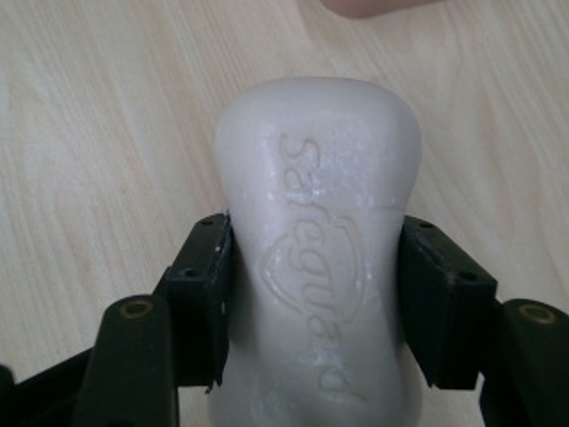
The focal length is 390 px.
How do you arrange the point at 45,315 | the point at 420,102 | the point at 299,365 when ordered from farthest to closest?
the point at 420,102 > the point at 45,315 > the point at 299,365

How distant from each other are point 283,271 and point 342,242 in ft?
0.039

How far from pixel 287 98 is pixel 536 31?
0.550 ft

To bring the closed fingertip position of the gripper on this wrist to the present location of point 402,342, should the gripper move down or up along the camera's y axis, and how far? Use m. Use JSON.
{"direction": "down", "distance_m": 0.017}

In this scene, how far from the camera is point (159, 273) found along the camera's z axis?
155 mm

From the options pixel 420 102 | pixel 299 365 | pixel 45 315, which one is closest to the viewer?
pixel 299 365

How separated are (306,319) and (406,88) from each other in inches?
5.41

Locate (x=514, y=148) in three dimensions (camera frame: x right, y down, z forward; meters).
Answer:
(0.102, -0.029, 0.174)

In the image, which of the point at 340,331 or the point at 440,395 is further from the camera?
the point at 440,395

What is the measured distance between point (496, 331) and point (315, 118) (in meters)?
0.048

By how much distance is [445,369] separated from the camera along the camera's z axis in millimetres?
66

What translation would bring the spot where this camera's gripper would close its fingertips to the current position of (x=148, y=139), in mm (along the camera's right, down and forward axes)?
(-63, -40, 48)

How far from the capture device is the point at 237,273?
0.078 m

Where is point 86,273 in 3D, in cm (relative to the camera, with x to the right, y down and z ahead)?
(-8.0, 2.4, 15.3)

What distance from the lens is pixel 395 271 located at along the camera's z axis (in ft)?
0.260

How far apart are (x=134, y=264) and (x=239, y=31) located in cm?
11.0

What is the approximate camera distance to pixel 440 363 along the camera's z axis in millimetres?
66

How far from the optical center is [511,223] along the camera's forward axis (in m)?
0.170

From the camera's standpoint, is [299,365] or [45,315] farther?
[45,315]

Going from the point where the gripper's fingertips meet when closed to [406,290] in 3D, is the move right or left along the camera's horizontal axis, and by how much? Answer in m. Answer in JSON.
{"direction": "right", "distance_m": 0.019}

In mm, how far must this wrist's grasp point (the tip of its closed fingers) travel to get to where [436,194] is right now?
84

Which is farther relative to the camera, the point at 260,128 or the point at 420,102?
the point at 420,102

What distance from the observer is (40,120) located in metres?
0.158

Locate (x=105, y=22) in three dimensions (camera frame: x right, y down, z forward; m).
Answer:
(-0.078, -0.083, 0.165)

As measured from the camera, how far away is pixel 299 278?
0.071 meters

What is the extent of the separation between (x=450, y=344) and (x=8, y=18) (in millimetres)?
205

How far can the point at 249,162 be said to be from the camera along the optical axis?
7.7 cm
